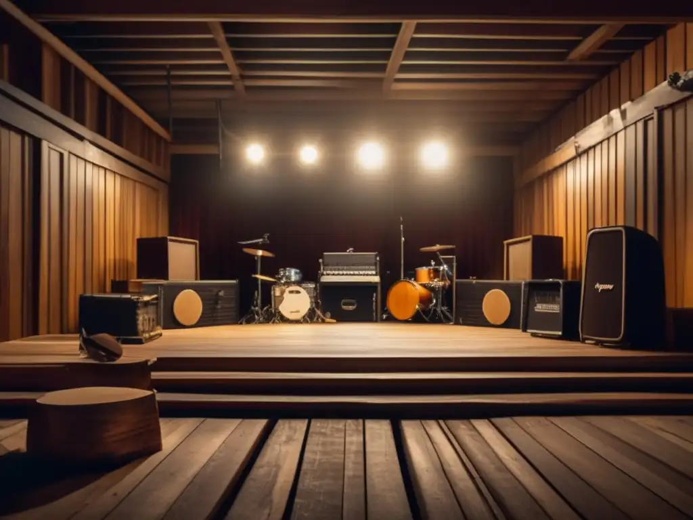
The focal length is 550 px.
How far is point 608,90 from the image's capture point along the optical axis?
6328mm

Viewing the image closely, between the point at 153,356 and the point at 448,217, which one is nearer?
the point at 153,356

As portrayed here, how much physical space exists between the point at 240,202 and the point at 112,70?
2.96 metres

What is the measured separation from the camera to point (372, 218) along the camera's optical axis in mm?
9031

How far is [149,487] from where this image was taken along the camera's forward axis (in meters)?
2.09

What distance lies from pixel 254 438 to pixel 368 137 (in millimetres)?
6609

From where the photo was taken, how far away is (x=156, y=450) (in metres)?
2.52

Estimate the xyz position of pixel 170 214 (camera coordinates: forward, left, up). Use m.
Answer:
(8.83, 2.81, 0.72)

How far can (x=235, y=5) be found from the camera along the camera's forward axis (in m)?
4.20

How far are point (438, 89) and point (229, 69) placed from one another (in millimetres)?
2662

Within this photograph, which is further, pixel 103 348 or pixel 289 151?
pixel 289 151

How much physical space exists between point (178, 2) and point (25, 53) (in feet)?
6.56

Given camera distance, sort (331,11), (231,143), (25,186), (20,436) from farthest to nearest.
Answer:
(231,143), (25,186), (331,11), (20,436)

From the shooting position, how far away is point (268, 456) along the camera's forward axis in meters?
2.53

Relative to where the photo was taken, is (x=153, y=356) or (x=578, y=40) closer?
(x=153, y=356)

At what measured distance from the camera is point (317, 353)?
3988mm

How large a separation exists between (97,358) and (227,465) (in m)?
1.21

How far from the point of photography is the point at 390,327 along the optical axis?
272 inches

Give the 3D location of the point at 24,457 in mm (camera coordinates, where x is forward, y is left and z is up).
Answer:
(2447, 1427, -875)

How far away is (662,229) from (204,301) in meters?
5.06

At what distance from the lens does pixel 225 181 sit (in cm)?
888

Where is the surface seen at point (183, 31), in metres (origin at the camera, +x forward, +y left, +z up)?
(5.35, 1.58, 2.21)

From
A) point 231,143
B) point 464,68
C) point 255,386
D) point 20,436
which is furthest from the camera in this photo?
point 231,143
